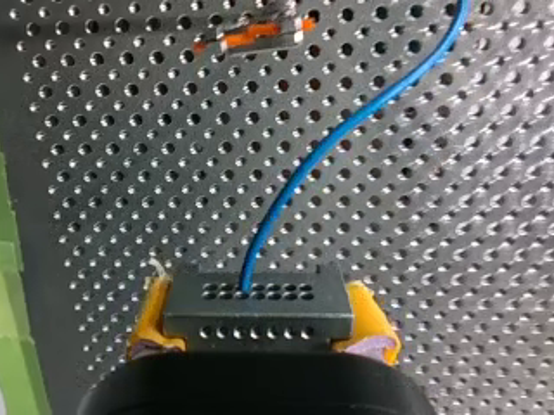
Operator: How much distance separates the camera from the clip post at <255, 35>?
Options: 17.3 cm | 9.0 cm
Robot: 17.3 cm
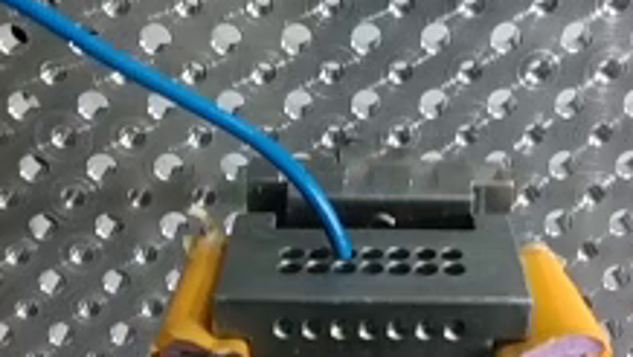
Operator: How much distance separates the camera from the point at <300, 105>?
Options: 25.7 cm | 36.3 cm
Robot: 25.7 cm
